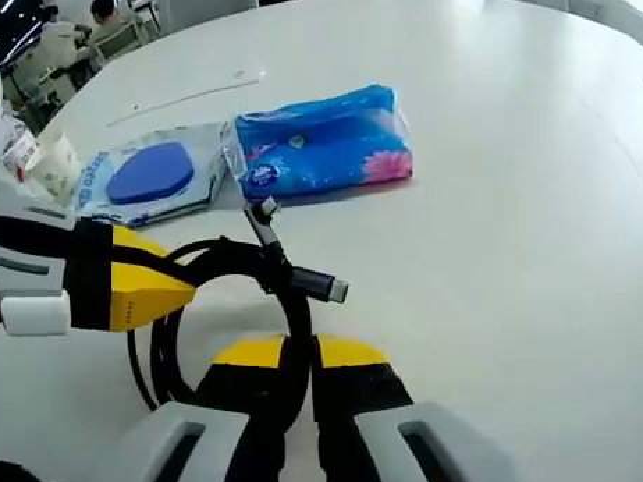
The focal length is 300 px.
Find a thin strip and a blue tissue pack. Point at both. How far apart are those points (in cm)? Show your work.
Thin strip: pixel (187, 99), depth ~ 40.8 cm
Blue tissue pack: pixel (326, 151), depth ~ 22.6 cm
Offset across the image ~ 22.3 cm
Depth offset = 40.8 - 22.6 = 18.2 cm
Straight-line distance = sqrt(offset across the image**2 + depth offset**2) = sqrt(22.3**2 + 18.2**2) = 28.8 cm
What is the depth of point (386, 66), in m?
0.352
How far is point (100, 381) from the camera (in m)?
0.159
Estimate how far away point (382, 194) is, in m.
0.218
